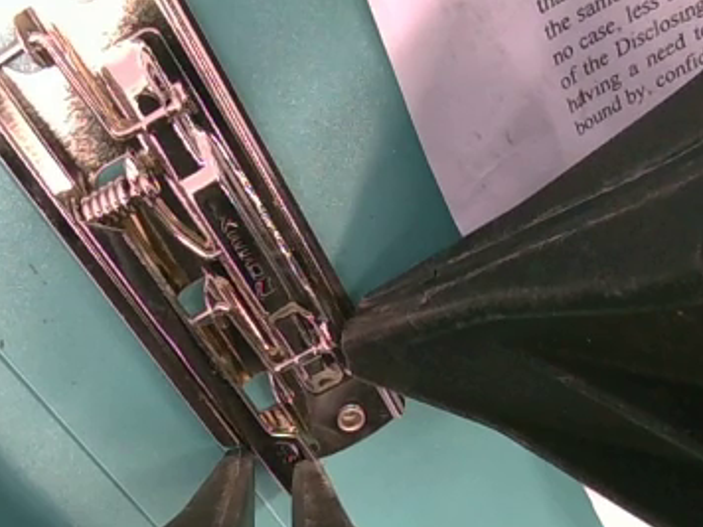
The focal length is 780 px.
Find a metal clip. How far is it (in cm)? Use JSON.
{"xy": [85, 75], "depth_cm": 11.1}
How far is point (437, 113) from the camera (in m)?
0.127
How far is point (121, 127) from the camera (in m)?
0.115
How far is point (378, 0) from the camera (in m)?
0.116
